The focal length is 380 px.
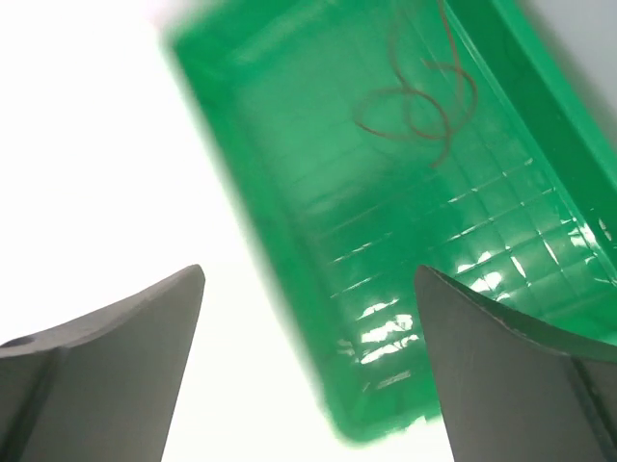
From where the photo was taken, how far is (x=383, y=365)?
34.4 cm

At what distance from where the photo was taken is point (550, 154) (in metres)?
0.321

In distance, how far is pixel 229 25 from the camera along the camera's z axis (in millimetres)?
371

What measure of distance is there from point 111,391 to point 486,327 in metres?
0.089

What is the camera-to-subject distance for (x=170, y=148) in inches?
17.33

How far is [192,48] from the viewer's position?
0.368 metres

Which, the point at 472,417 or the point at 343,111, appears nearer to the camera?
the point at 472,417

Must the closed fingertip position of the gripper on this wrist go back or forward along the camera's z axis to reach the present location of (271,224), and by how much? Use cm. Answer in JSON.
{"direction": "forward", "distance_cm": 21.0}

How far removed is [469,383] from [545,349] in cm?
3.4

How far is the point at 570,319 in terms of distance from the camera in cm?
30.3

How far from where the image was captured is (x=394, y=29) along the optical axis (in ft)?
1.257

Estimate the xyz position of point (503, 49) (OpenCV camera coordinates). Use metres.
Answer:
(0.160, -0.150, 0.314)

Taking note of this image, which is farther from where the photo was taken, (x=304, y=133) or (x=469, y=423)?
(x=304, y=133)

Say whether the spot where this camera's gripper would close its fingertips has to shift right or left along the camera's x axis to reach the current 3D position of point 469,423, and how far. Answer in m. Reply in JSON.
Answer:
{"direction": "right", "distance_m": 0.044}

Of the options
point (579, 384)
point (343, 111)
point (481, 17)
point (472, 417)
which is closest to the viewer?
point (579, 384)

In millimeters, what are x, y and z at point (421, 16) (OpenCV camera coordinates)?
(110, -213, 377)

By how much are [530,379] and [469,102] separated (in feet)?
1.106

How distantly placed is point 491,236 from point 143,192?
0.377 metres

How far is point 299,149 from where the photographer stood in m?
0.400

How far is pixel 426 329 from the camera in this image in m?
0.142

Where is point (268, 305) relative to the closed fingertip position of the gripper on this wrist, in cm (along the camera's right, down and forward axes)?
(-4.2, 5.8, 24.0)

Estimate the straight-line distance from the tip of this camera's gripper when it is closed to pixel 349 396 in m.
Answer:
0.211

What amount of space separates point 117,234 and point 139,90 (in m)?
0.169

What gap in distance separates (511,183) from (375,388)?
0.220 m

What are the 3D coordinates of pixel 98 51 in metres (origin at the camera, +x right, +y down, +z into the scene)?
(-0.252, -0.213, 0.449)

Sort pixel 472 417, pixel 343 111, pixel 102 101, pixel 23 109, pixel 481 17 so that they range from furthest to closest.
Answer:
1. pixel 23 109
2. pixel 102 101
3. pixel 343 111
4. pixel 481 17
5. pixel 472 417

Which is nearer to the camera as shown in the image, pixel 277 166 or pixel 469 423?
pixel 469 423
